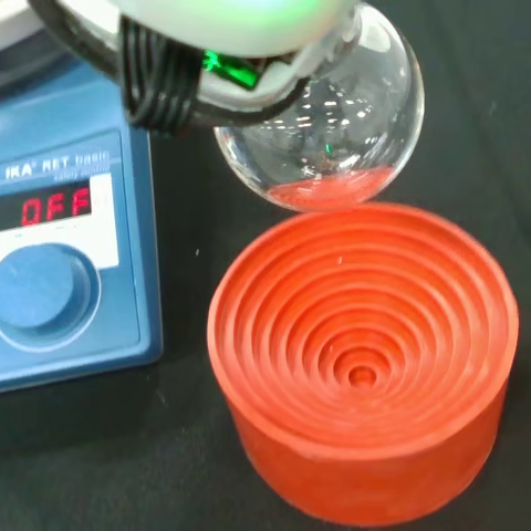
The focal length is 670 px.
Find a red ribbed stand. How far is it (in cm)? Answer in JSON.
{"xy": [363, 364], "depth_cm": 23.5}
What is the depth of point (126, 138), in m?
0.278
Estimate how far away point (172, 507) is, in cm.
23.1
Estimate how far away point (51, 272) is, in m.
0.250
